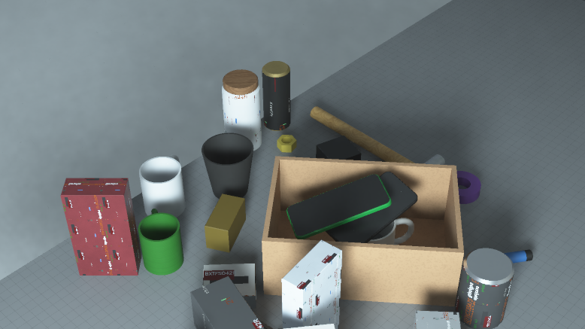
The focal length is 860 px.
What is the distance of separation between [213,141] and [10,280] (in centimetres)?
41.3

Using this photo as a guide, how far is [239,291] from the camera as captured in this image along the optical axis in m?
1.33

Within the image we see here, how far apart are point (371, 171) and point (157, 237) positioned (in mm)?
373

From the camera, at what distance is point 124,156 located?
268.9cm

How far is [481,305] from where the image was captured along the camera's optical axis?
1.27 metres

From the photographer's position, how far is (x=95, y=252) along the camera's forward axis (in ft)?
4.48

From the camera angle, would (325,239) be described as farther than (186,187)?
No

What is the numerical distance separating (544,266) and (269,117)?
0.58 meters

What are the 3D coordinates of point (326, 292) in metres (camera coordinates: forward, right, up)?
(1.189, 0.047, -0.177)

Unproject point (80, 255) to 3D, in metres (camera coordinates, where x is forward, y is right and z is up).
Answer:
(1.370, -0.337, -0.145)

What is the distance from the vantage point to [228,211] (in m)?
1.44

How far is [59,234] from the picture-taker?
2.43 meters

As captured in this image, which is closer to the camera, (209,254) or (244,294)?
(244,294)

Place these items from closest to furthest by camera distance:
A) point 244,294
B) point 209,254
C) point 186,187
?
point 244,294 < point 209,254 < point 186,187

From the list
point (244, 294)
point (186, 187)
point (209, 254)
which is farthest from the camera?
point (186, 187)

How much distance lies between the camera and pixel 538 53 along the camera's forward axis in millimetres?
1899

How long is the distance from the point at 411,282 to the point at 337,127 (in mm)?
439

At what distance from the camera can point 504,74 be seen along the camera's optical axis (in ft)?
6.03

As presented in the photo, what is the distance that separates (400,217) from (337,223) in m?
0.20

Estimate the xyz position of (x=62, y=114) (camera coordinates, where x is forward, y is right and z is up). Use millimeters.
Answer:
(2856, -764, 165)

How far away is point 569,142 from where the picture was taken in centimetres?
165.8

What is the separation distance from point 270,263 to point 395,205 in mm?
220

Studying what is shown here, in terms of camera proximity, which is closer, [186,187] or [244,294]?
[244,294]
